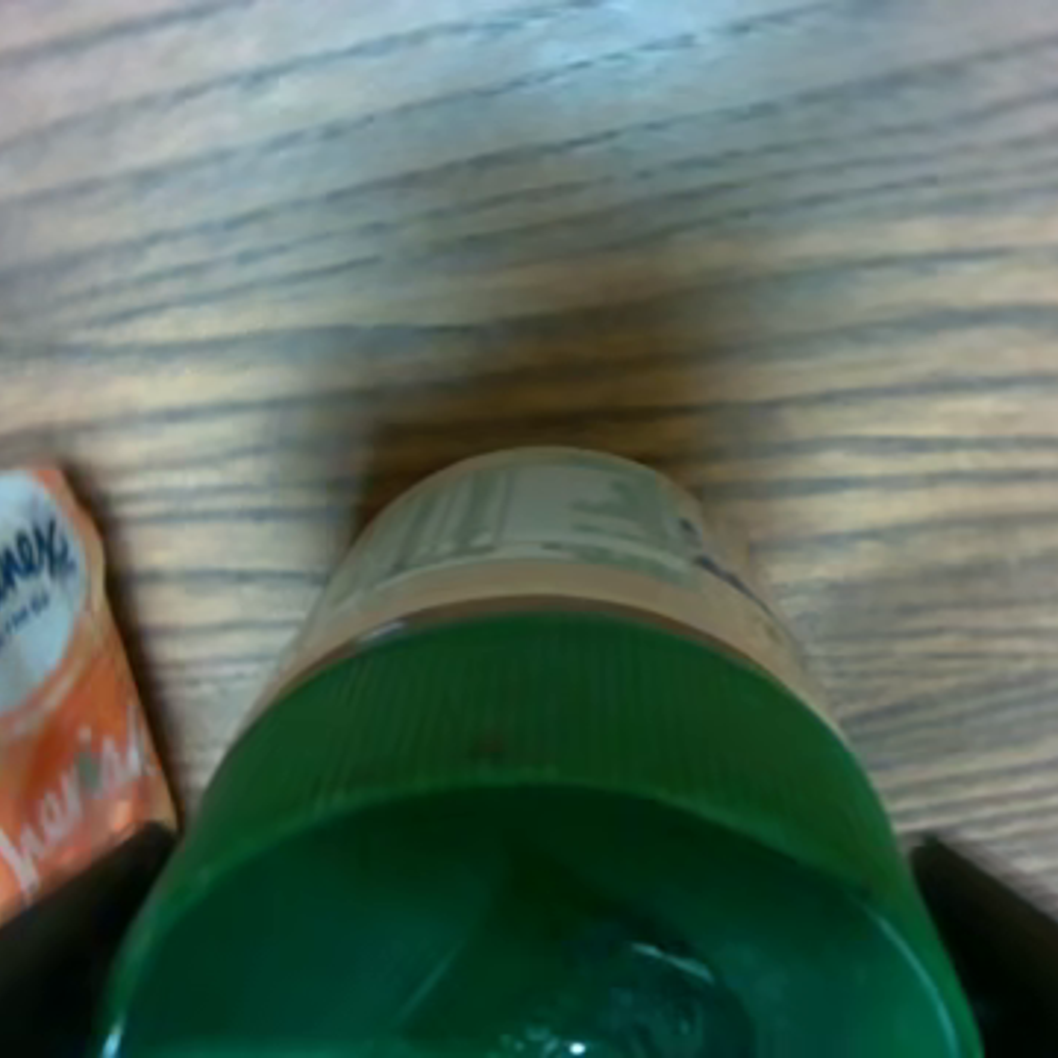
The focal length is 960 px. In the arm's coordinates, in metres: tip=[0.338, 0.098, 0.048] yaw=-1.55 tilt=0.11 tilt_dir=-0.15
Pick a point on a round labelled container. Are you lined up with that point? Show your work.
Round labelled container: at (539, 853)
Spot straight below the gripper: (548, 636)
Offset right in the image ≈ -0.001 m
Offset up in the image ≈ 0.026 m, ignoring height (the point only appears below the landing spot because of the viewpoint)
Image right, in the arm's axes = (cos(yaw), sin(yaw)) = (cos(-1.55), sin(-1.55)) = (0.021, -1.000)
Image up, in the arm's axes = (-sin(yaw), cos(yaw)) = (1.000, 0.021)
Move = offset right × image right + offset up × image up = -0.001 × (0.021, -1.000) + 0.026 × (1.000, 0.021) = (0.026, 0.002) m
New position = tip + move = (0.338, 0.098) + (0.026, 0.002) = (0.364, 0.100) m
Distance to move = √(0.026² + 0.002²) = 0.026 m
Lined up (within 0.02 m)? 0.026 ≥ 0.02, so no
